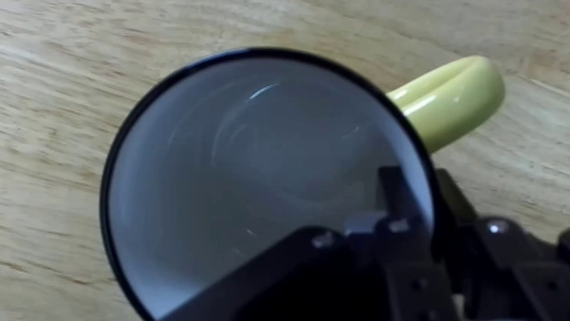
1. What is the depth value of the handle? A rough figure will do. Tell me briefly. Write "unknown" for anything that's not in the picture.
It's about 17 cm away.
